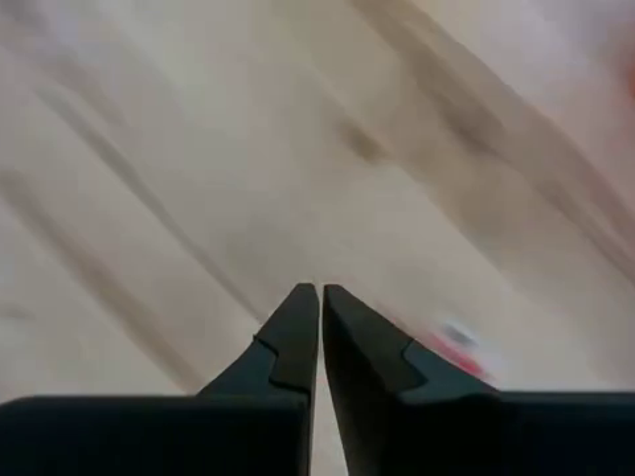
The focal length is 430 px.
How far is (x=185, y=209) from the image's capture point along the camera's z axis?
7.06 inches

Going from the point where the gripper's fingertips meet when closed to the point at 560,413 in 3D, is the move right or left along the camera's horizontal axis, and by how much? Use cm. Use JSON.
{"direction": "right", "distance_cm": 1.7}

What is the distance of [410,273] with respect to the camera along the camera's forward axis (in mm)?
184

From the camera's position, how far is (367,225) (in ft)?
0.600

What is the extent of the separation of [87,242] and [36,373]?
0.062 meters

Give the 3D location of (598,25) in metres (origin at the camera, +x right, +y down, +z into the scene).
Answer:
(0.116, -0.088, 0.186)

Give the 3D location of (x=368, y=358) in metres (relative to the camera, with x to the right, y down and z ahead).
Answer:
(0.008, 0.020, 0.071)

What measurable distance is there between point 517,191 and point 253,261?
115mm

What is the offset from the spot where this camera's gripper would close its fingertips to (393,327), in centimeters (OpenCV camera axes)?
(1.2, -0.2, -2.7)

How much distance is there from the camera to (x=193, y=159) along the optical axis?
179 millimetres

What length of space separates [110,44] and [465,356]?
0.658 feet

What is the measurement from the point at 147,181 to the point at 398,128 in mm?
108

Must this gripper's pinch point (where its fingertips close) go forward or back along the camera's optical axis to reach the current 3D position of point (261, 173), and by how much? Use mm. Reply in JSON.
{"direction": "forward", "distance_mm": 71}

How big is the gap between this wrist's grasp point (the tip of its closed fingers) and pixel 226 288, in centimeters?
8.2

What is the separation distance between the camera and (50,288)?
0.177 m

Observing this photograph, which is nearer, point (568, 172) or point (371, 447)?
point (371, 447)

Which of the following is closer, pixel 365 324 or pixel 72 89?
pixel 365 324

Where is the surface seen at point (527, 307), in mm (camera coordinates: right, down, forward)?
(87, 29, 186)

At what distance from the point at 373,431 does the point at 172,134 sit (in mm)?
150

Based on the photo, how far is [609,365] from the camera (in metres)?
0.188

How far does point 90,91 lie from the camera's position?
17.7cm

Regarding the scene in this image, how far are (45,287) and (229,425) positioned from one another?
0.181 metres

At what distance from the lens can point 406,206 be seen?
0.183 metres

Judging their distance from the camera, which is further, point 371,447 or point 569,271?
point 569,271

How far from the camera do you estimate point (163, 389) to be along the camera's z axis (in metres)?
0.180
